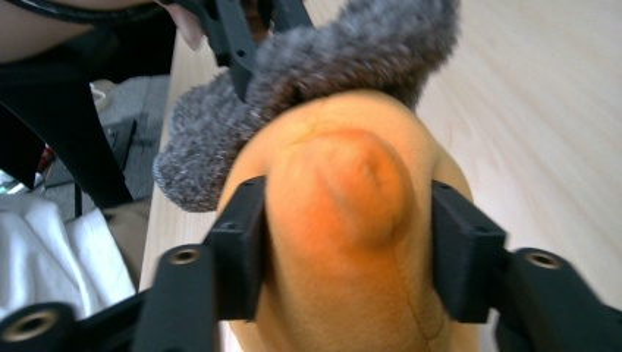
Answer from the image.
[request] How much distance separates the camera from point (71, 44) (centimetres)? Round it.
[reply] ~32 cm
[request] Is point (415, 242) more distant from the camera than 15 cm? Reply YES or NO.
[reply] NO
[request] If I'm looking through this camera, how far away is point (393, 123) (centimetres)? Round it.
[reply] ~9 cm
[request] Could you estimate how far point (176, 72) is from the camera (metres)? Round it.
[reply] ~0.37 m
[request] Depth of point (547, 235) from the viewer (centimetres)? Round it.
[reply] ~19 cm
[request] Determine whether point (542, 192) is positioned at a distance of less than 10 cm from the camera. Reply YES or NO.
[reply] NO
